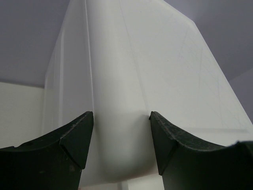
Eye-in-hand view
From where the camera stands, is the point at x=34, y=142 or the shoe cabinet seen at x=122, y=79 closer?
point at x=34, y=142
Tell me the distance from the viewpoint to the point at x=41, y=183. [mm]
65
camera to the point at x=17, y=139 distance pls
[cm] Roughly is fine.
47
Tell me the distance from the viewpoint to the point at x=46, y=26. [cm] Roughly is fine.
41
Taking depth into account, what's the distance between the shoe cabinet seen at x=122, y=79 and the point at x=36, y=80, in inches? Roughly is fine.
21
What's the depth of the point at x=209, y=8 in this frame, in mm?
446
